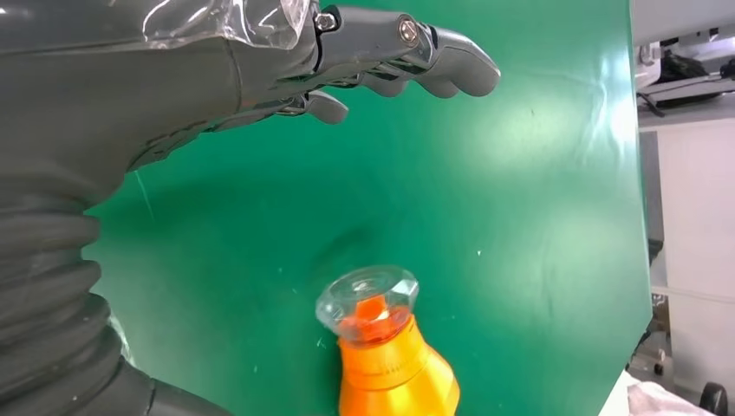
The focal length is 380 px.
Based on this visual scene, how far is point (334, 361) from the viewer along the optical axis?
252 millimetres
